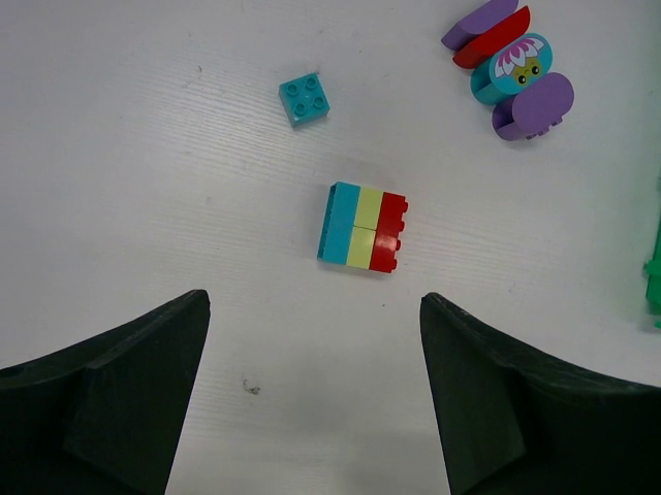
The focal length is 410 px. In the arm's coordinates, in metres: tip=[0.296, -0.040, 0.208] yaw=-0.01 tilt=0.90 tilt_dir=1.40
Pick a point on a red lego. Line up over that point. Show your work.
Red lego: pixel (508, 30)
Going straight down, the gripper lands at: (274, 274)
Offset right in the picture: about 0.187 m
Offset up in the picture: about 0.204 m
Picture right, in the arm's axes = (cos(yaw), sin(yaw)) = (cos(-0.01), sin(-0.01)) = (1.000, -0.010)
Picture up, in the arm's axes = (-sin(yaw), cos(yaw)) = (0.010, 1.000)
Move = offset right * picture right + offset up * picture up = 0.187 * (1.000, -0.010) + 0.204 * (0.010, 1.000) = (0.189, 0.202) m
New position = tip + move = (0.296, -0.040) + (0.189, 0.202) = (0.485, 0.162) m
Length of the move = sqrt(0.189^2 + 0.202^2) = 0.277 m
Lined up already (within 0.02 m)? 0.277 >= 0.02, so no
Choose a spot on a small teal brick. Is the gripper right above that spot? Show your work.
Small teal brick: pixel (302, 95)
Going straight down, the gripper lands at: (274, 274)
Offset right in the picture: about 0.019 m
Offset up in the picture: about 0.142 m
Picture right, in the arm's axes = (cos(yaw), sin(yaw)) = (cos(-0.01), sin(-0.01)) = (1.000, -0.010)
Picture up, in the arm's axes = (-sin(yaw), cos(yaw)) = (0.010, 1.000)
Move = offset right * picture right + offset up * picture up = 0.019 * (1.000, -0.010) + 0.142 * (0.010, 1.000) = (0.020, 0.142) m
New position = tip + move = (0.296, -0.040) + (0.020, 0.142) = (0.316, 0.102) m
Length of the move = sqrt(0.020^2 + 0.142^2) = 0.143 m
Lined up (within 0.02 m)? 0.143 >= 0.02, so no
